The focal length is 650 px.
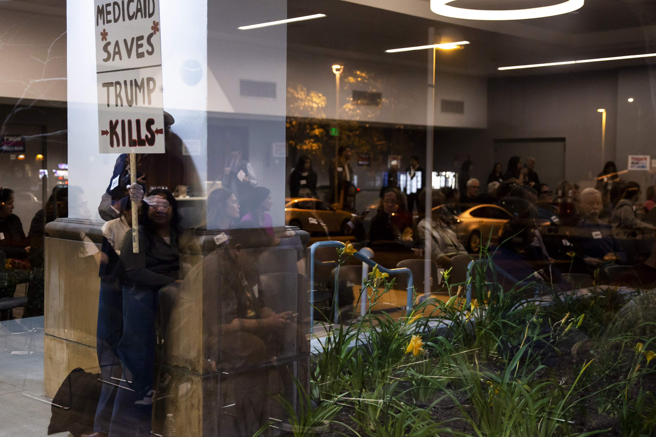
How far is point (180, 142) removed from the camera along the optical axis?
306 cm

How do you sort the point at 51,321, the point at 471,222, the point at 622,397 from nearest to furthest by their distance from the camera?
the point at 622,397
the point at 51,321
the point at 471,222

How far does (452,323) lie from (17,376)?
267 cm

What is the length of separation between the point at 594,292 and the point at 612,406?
3.23 ft

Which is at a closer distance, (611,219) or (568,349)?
(568,349)

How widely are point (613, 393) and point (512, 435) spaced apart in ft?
1.51

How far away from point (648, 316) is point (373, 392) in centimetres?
127

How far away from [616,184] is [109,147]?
126 inches

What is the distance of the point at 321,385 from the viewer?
3.29m

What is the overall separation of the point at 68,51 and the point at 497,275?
2726 mm

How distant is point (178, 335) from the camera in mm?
3054

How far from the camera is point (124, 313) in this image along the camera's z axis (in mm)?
3173

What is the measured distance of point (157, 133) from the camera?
9.99 ft

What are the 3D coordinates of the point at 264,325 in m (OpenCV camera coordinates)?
(-0.31, 0.52, 3.13)

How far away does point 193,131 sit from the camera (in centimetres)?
302

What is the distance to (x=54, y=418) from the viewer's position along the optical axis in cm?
335

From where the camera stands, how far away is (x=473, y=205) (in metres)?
4.38

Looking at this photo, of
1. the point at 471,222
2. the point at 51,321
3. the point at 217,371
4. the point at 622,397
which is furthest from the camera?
the point at 471,222

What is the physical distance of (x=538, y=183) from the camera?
3.94 meters

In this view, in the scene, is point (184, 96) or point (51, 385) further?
point (51, 385)

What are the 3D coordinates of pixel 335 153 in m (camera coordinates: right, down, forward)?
(0.06, -0.52, 5.25)

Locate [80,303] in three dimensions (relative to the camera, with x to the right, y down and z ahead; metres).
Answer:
(-1.34, 0.46, 3.51)
